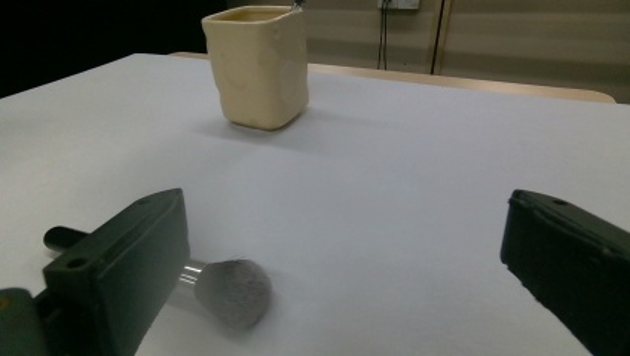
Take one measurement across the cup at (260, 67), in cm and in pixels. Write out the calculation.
Actual span ≈ 9.5 cm
Opposite edges: (212, 72), (306, 63)
Apparent span = √((306 − 212)² + (72 − 63)²) = 94 px
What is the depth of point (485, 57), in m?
1.352
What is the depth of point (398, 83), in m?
0.436
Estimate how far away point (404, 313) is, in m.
0.172
